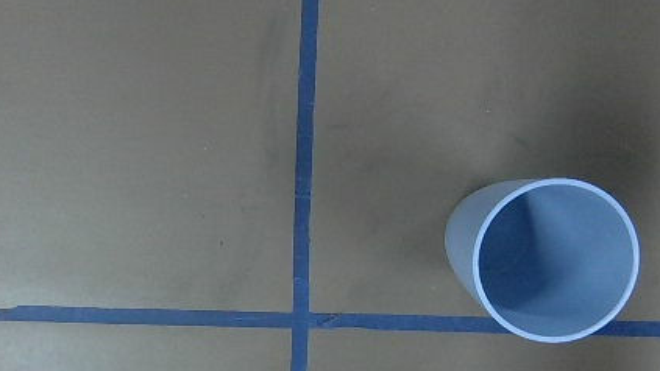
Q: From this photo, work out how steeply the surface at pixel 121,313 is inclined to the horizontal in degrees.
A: About 0 deg.
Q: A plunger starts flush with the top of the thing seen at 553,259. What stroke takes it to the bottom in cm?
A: About 10.5 cm.
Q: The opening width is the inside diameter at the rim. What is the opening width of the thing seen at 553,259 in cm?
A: About 7.2 cm.
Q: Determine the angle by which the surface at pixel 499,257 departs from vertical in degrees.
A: About 85 deg.
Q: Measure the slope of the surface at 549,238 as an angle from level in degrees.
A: About 82 deg.
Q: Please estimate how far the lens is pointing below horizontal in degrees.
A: About 84 deg.
